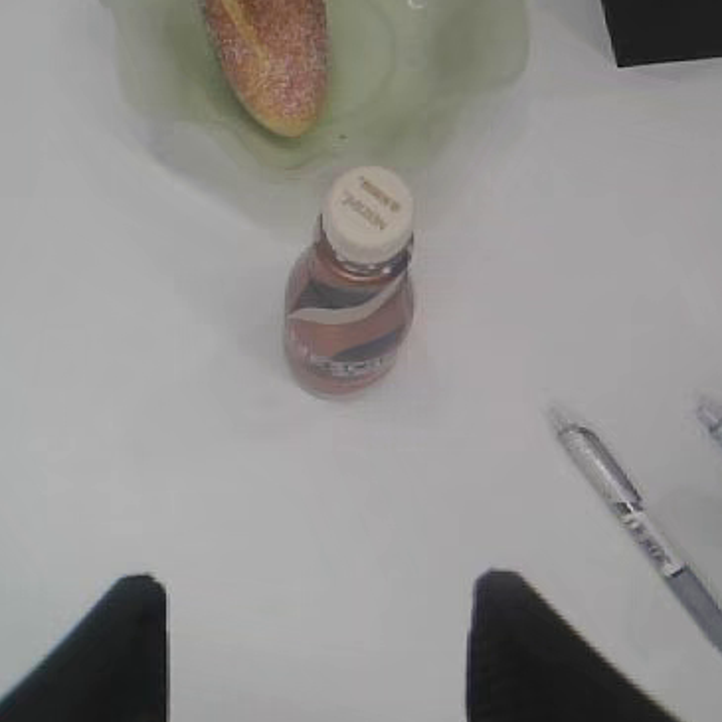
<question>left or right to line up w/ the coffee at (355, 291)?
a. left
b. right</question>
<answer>b.</answer>
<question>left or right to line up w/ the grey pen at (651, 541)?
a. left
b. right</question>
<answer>b.</answer>
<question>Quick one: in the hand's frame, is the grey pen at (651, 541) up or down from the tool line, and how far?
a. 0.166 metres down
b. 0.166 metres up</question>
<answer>a.</answer>
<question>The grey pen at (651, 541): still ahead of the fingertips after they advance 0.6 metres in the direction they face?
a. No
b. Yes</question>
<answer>a.</answer>
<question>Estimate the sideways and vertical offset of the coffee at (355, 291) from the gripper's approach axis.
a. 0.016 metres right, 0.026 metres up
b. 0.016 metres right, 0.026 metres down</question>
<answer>b.</answer>
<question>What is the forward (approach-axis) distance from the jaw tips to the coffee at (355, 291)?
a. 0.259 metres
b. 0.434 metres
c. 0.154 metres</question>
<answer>a.</answer>
